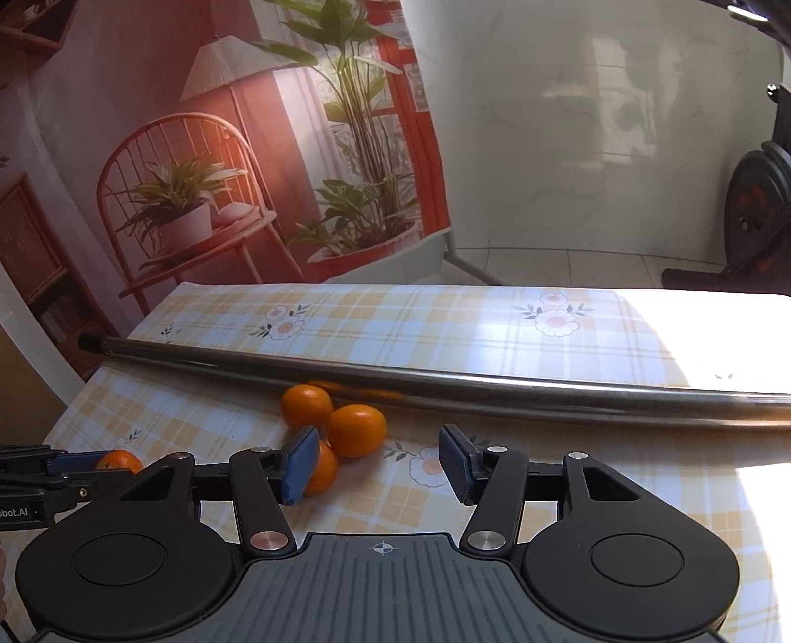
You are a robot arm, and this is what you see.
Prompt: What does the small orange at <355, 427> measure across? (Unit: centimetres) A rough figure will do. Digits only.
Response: 4

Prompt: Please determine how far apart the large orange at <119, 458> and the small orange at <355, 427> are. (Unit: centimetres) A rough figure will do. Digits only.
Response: 16

